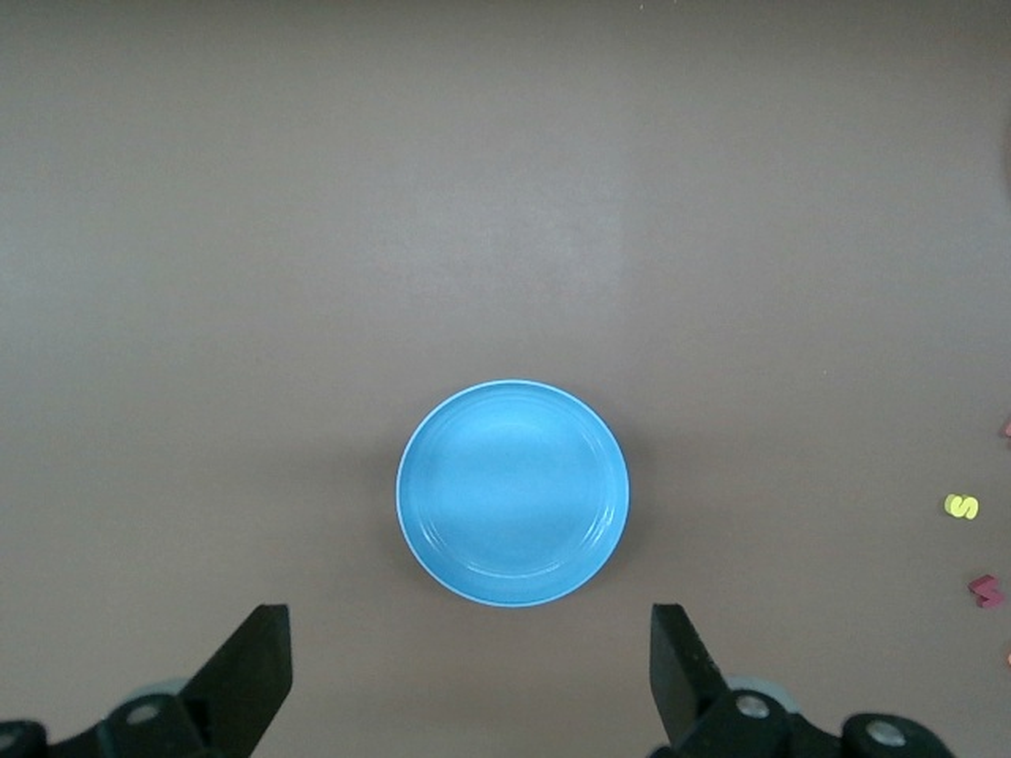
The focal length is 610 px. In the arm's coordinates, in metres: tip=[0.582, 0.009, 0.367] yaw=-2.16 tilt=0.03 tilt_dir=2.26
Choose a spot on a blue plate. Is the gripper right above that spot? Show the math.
Blue plate: pixel (514, 474)
Going straight down, the gripper lands at: (503, 407)
Gap right in the image ≈ 0.008 m
Gap up in the image ≈ -0.061 m
Image right, in the arm's axes = (cos(yaw), sin(yaw)) = (cos(-2.16), sin(-2.16)) = (-0.556, -0.831)
Image up, in the arm's axes = (-sin(yaw), cos(yaw)) = (0.831, -0.556)
Move = gap right × image right + gap up × image up = 0.008 × (-0.556, -0.831) + (-0.061) × (0.831, -0.556) = (-0.055, 0.027) m
New position = tip + move = (0.582, 0.009) + (-0.055, 0.027) = (0.527, 0.036) m
Distance to move = √((-0.055)² + 0.027²) = 0.061 m
Lined up (within 0.02 m)? 0.061 ≥ 0.02, so no
